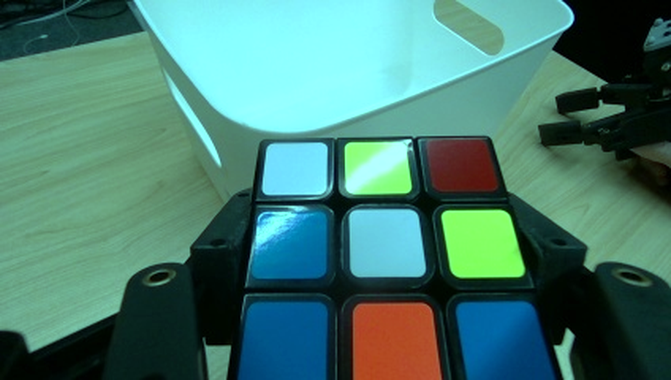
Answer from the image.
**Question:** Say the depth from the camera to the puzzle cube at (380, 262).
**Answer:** 75 millimetres.

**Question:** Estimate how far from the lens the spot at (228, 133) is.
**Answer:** 147 millimetres.

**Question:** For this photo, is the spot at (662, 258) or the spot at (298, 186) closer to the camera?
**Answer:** The spot at (298, 186).

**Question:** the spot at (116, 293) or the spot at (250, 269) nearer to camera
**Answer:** The spot at (250, 269).

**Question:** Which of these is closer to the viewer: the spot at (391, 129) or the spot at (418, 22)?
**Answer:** The spot at (391, 129).

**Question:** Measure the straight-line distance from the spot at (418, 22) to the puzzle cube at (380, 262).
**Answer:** 338 millimetres.

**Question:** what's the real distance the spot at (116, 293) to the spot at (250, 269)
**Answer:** 215 millimetres.

